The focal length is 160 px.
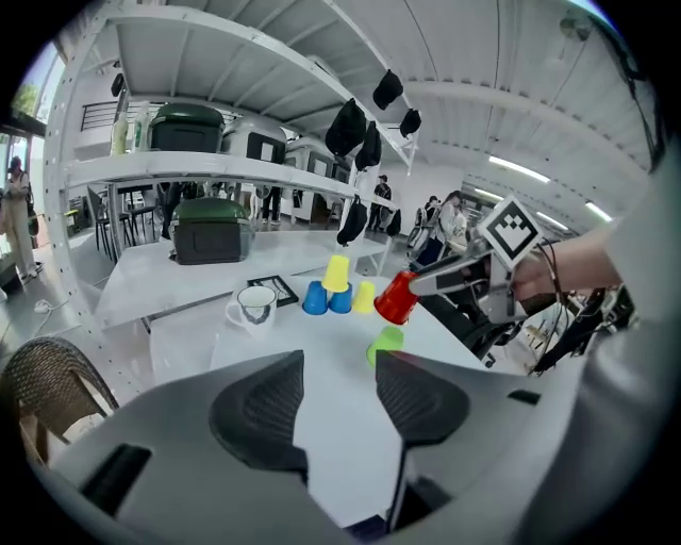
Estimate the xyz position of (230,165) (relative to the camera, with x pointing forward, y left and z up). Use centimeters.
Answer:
(33.9, 29.7, 29.2)

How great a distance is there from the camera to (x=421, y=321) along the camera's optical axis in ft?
1.552

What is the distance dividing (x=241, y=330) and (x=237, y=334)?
0.047 ft

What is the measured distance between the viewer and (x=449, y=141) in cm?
252.6

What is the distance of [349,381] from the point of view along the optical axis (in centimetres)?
27.1

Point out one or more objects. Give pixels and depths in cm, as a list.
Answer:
- green cup (386, 344): 29.5 cm
- red cup (396, 298): 24.2 cm

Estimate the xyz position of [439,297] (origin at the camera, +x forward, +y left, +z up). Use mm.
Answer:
(1114, -773, -192)

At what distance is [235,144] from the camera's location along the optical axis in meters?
0.494

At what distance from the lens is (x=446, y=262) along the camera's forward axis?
0.248 meters

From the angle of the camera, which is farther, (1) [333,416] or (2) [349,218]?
(2) [349,218]

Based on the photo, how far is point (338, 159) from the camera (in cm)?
99.2

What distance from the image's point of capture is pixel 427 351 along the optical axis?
362mm

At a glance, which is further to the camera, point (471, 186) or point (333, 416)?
point (471, 186)

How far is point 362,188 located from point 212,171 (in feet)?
5.503

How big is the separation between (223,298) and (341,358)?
1.484 feet

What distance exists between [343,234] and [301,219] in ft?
11.205

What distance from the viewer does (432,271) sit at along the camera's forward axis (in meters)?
0.212

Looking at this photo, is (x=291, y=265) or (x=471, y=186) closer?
(x=291, y=265)
